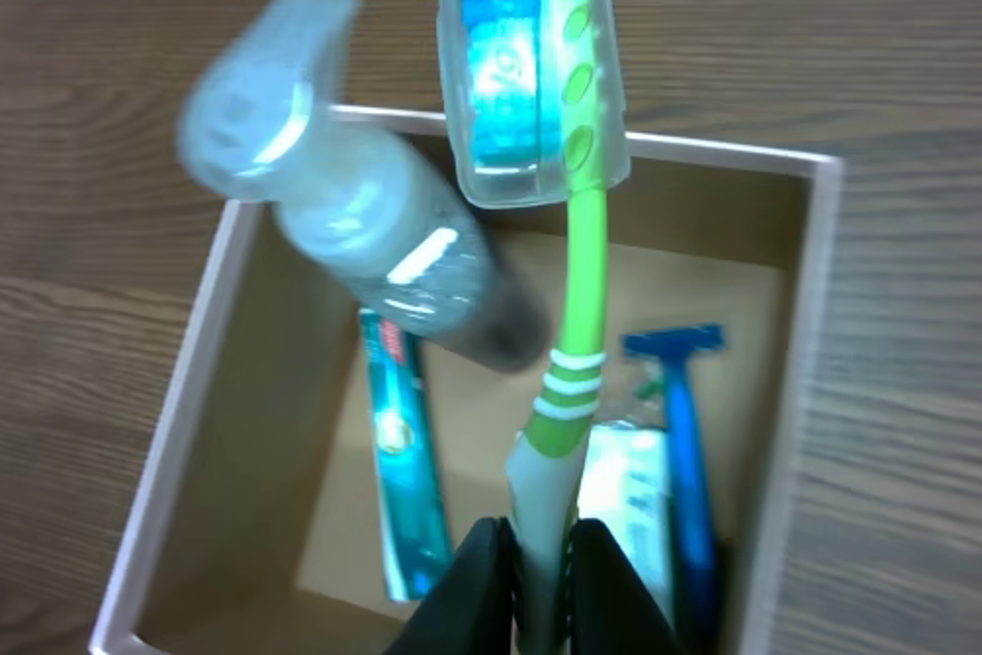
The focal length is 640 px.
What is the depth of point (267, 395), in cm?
24.3
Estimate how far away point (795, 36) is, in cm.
28.7
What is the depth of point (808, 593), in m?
0.239
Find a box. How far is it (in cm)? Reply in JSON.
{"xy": [249, 587], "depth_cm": 25.4}
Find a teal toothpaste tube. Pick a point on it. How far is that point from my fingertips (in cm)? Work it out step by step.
Where the fingertips would meet: at (530, 556), depth ≈ 9.5 cm
Teal toothpaste tube: at (409, 495), depth ≈ 26.8 cm
Forward = object depth - fingertip depth = 26.8 - 9.5 = 17.3 cm
Right of the fingertips ≈ -5.2 cm
Down from the fingertips ≈ 3.8 cm
Total distance = sqrt(forward^2 + right^2 + down^2) = sqrt(17.3^2 + (-5.2)^2 + 3.8^2) = 18.5 cm
